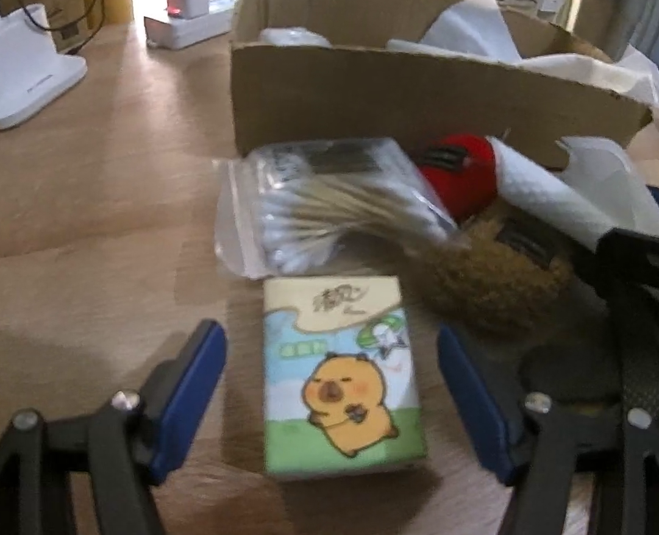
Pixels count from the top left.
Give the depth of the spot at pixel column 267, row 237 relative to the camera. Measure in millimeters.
126
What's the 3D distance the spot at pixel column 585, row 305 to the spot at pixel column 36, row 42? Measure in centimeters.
43.8
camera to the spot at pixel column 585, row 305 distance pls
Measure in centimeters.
15.2
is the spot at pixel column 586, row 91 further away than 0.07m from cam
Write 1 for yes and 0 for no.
1
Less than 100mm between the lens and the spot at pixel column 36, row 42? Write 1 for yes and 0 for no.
0
